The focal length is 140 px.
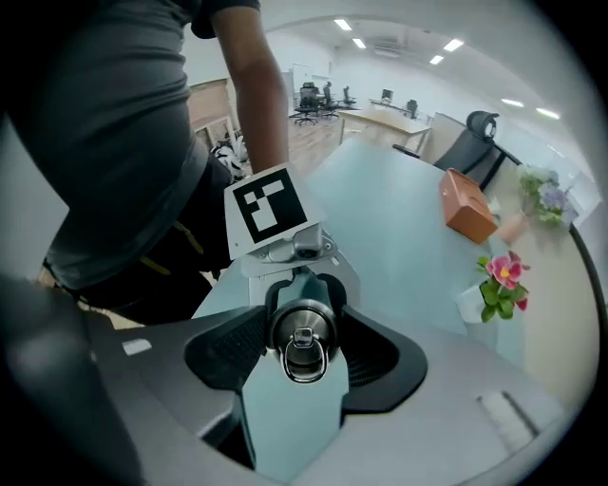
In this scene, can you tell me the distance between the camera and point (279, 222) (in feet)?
0.371

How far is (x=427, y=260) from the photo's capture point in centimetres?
25.2

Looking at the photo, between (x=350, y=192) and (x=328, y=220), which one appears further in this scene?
(x=350, y=192)

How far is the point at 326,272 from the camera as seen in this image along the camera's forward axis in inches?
5.52

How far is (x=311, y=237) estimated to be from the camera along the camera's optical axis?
119 mm

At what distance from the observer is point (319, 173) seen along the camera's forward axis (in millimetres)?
439

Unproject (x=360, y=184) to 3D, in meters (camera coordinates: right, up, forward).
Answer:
(0.169, 0.156, 0.402)

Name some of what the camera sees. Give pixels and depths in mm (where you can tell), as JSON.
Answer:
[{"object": "lid", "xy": [302, 327], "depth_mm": 80}, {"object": "orange-brown box", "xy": [468, 207]}]

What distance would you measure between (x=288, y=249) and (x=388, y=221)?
29.0cm

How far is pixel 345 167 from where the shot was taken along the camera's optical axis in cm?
46.0

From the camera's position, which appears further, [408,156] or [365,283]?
[408,156]

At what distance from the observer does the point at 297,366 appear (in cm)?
7.5

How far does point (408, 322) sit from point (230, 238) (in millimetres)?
293

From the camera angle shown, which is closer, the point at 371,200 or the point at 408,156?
the point at 371,200

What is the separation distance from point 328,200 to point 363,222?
10.6cm

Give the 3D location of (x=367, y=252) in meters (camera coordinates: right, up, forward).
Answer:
(0.125, -0.034, 0.272)

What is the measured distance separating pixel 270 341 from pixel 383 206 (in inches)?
15.03

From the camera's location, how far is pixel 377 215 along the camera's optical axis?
328 mm
